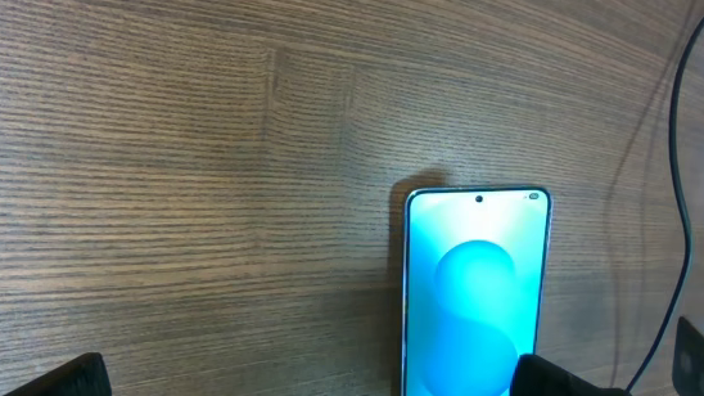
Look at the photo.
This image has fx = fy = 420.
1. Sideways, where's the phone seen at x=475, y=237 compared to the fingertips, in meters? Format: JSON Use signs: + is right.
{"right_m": 0.073}
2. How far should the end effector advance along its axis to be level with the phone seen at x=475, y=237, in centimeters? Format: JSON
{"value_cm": 9.7}
